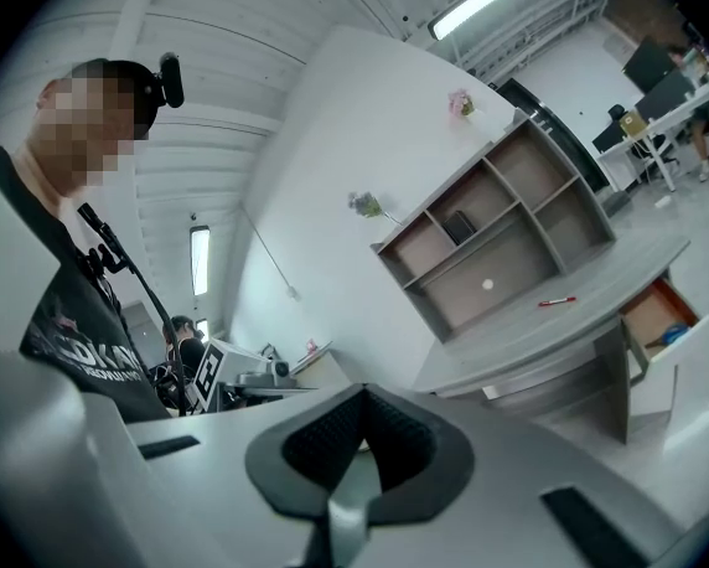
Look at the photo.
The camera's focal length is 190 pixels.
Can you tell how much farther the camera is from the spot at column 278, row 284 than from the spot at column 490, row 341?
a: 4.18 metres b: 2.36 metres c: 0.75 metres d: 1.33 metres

d

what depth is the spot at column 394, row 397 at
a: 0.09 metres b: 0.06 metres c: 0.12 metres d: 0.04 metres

a

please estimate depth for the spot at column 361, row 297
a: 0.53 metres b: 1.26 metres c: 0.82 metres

b

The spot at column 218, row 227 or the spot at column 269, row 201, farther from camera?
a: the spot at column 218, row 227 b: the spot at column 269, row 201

a

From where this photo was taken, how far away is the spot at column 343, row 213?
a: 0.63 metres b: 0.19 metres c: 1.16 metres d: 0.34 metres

c

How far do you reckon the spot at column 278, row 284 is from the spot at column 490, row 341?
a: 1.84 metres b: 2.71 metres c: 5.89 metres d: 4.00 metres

a

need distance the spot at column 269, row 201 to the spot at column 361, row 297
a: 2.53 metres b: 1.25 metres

b

